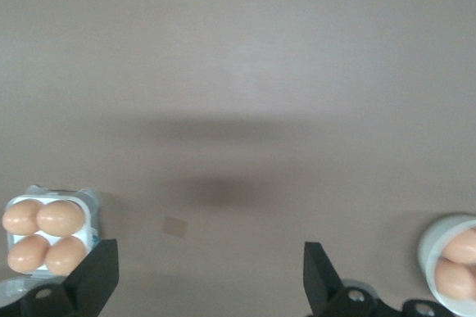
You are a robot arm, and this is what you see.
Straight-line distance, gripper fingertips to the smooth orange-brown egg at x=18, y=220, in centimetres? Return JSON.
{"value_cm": 31}
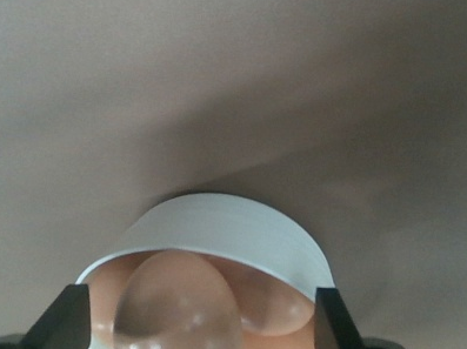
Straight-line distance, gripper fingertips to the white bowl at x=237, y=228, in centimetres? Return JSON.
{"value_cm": 3}
